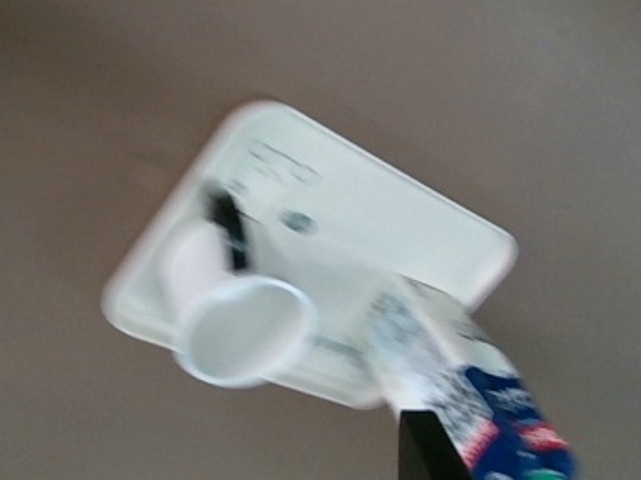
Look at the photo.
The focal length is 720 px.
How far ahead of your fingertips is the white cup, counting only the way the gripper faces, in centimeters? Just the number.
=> 32.7
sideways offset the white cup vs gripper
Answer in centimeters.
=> 1.5 to the right
